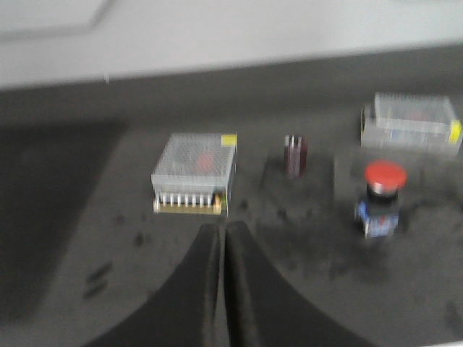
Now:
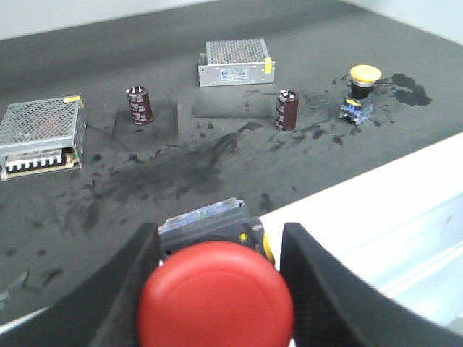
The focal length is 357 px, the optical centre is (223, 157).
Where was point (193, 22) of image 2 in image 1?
[355, 71]
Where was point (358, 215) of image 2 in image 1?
out of view
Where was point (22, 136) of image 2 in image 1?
[178, 169]
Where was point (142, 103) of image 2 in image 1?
[300, 154]
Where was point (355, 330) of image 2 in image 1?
on the gripper
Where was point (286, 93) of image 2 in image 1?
out of view
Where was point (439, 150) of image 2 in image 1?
out of view
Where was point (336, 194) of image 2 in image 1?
out of view
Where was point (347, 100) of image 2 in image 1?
out of view
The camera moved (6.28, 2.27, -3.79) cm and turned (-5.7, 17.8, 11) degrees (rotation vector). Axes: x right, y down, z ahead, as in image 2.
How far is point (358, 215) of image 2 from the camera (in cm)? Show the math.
Same point in image 1: out of view, so can't triangulate
Depth ~ 36.3 cm
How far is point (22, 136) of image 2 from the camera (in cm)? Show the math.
Same point in image 1: (178, 169)
Lens distortion: small
Without the rotation = (178, 169) rotated by (5.7, -17.8, -11) degrees = (57, 153)
Parallax in x = 57 - 22 = 35 px
Pixels from centre = 57 - 223 = -166 px
Depth = (focal length * move right - pixels from centre * move ahead) / parallax = (357 * 6.28 - (-166) * (-3.79)) / 35 = (2241.96 - 629.14) / 35 = 1612.82 / 35 = 46.1 cm
